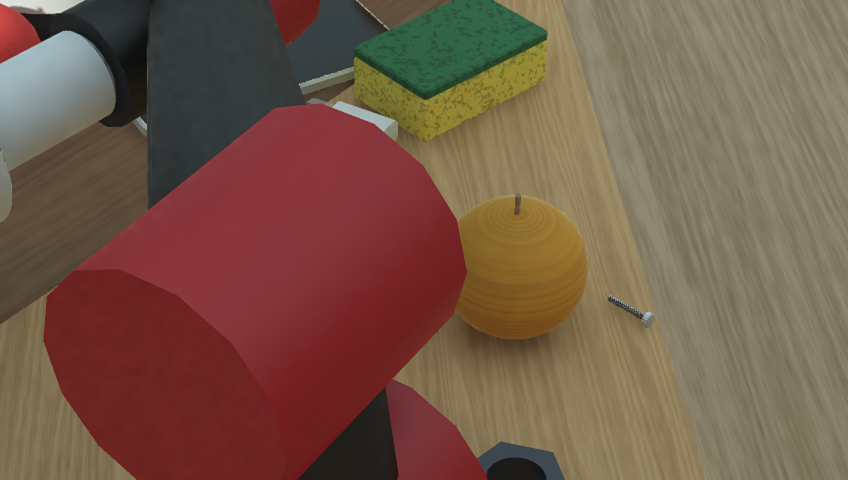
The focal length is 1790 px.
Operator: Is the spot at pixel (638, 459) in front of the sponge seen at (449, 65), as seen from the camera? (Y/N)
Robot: Y.
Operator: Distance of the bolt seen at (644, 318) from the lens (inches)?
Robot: In camera coordinates, the bolt seen at (644, 318) has a depth of 32.6 in.
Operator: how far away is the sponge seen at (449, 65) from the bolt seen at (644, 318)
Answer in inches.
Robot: Taking depth into account, the bolt seen at (644, 318) and the sponge seen at (449, 65) are 7.6 in apart.
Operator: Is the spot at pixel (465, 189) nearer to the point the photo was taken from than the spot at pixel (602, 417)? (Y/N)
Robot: N.
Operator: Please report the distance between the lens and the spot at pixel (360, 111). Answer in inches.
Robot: In this image, the depth of the spot at pixel (360, 111) is roughly 37.1 in.
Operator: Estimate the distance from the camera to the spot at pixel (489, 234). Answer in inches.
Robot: Measured from the camera, the spot at pixel (489, 234) is 31.1 in away.
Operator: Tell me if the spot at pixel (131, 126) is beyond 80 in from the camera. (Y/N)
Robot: N.
